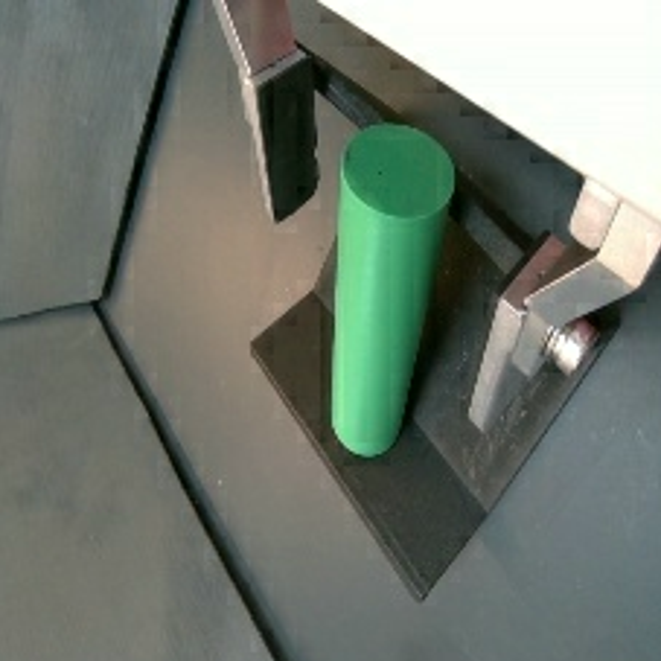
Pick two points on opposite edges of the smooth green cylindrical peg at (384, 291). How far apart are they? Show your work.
Actual size ≈ 3.0 cm
Edges: (336, 288), (429, 294)
Size in pixels = sqrt((429 - 336)^2 + (294 - 288)^2) = 93 px
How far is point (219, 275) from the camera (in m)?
0.289
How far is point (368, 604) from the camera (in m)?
0.240
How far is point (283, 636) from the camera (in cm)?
27.8
